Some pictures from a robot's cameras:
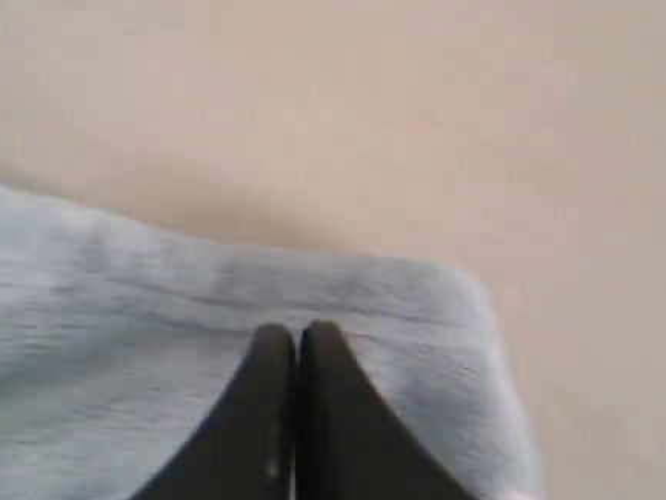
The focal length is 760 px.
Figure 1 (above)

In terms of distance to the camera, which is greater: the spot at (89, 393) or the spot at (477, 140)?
The spot at (477, 140)
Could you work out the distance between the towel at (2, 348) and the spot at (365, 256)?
Around 9.7 cm
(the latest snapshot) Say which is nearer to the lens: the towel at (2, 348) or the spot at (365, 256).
The towel at (2, 348)
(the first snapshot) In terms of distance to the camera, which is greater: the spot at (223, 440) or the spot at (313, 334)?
The spot at (313, 334)
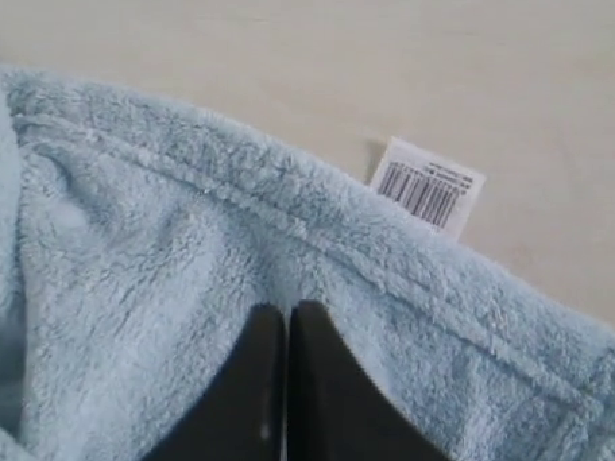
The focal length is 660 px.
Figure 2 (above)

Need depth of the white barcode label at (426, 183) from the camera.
Around 20.0 cm
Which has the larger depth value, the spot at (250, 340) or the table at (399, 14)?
The table at (399, 14)
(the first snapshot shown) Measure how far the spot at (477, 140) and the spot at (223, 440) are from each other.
Around 18.5 cm
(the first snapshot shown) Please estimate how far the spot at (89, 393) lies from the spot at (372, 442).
Around 12.2 cm
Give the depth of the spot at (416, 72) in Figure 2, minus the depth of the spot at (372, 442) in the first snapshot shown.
12.2 cm
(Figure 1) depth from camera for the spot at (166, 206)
Around 21.2 cm
